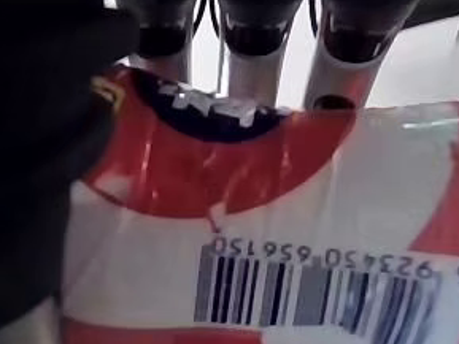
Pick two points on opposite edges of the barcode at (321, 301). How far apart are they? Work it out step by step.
Real size ≈ 4.4 cm
Opposite edges: (197, 286), (433, 316)
Size in pixels = √((433 - 197)² + (316 - 286)²) = 238 px
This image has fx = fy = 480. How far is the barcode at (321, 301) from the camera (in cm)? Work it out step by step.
Depth = focal length × real size / size in pixels = 480 × 4.4 / 238 = 8.9 cm
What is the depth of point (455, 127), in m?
0.095
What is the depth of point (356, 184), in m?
0.095
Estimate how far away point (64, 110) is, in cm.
6.2
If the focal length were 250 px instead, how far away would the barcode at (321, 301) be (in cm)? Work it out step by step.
Depth = focal length × real size / size in pixels = 250 × 4.4 / 238 = 4.6 cm
